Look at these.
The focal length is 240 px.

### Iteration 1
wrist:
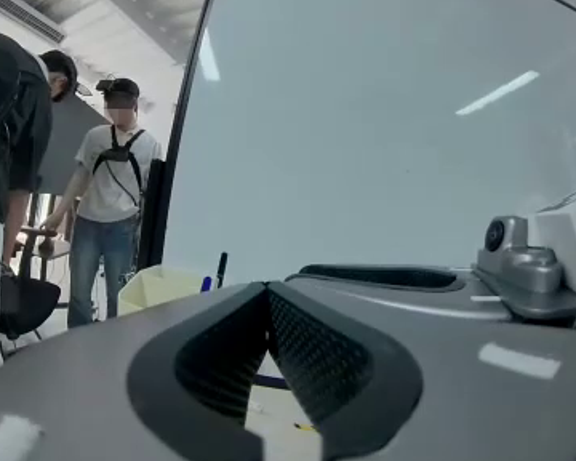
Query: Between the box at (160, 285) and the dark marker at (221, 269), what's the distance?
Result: Approx. 0.093 m.
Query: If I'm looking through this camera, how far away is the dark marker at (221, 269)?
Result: Approx. 0.295 m.

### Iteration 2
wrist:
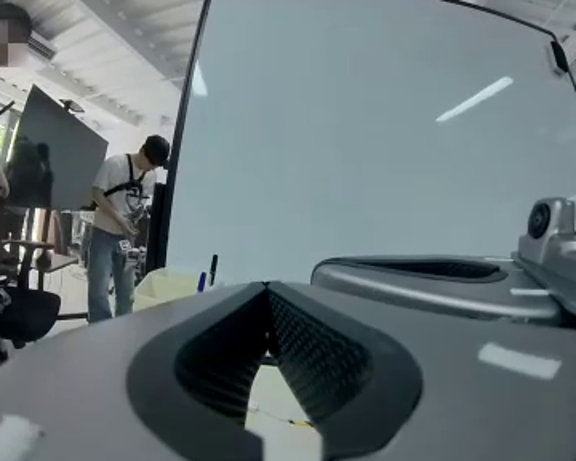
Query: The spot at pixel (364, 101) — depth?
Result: Approx. 0.432 m.
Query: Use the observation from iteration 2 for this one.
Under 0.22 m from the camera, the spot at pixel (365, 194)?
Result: No.
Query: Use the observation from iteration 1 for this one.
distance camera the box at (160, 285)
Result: Approx. 0.305 m.
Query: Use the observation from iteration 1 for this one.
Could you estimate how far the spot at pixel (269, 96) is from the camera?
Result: Approx. 0.335 m.
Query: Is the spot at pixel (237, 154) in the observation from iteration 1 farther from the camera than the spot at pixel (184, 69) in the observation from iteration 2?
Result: No.
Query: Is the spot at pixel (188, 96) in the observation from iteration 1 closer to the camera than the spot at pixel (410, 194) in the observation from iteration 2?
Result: Yes.
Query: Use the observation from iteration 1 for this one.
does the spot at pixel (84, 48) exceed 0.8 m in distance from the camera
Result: Yes.
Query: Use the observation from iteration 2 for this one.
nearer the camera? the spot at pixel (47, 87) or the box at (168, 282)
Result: The box at (168, 282).
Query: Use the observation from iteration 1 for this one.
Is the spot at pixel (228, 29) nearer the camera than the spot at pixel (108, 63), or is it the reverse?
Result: The spot at pixel (228, 29).
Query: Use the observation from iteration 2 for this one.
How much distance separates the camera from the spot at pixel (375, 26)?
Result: Approx. 0.427 m.
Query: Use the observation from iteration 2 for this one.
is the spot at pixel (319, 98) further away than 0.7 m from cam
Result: No.
